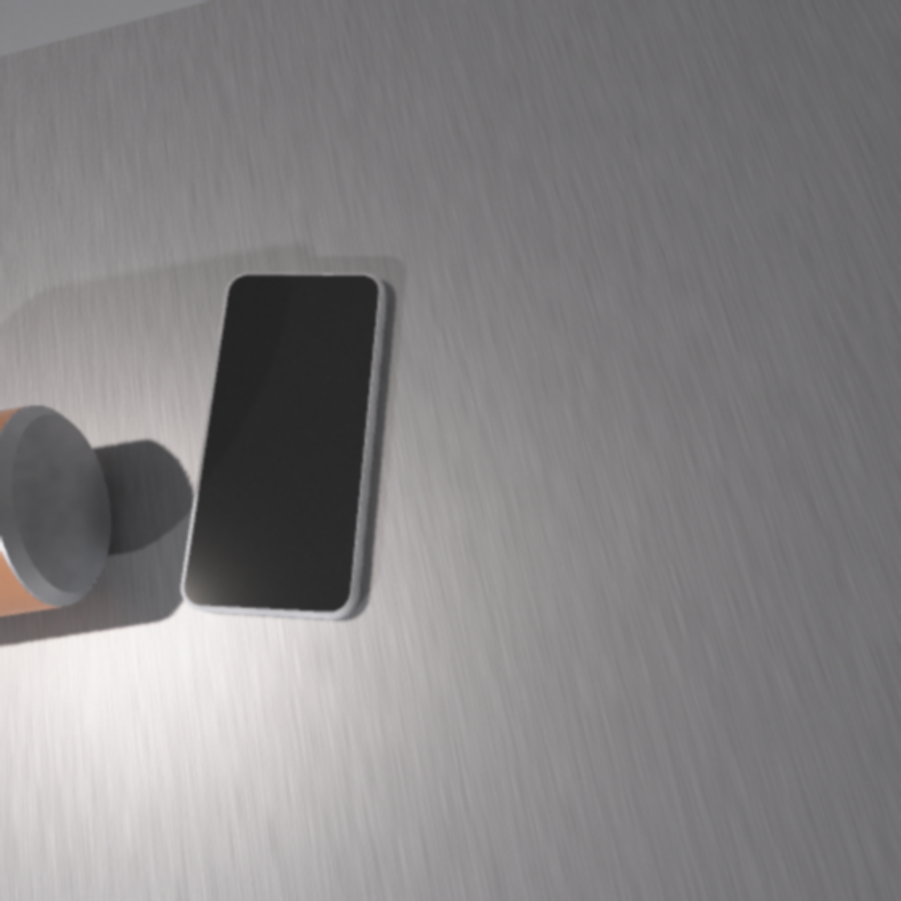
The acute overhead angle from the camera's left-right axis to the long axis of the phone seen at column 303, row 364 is 86 deg.
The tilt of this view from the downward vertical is 18 deg.
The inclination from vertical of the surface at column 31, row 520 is 0 deg.
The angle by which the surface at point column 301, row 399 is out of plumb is 90 deg.
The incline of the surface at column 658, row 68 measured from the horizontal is 0 deg.
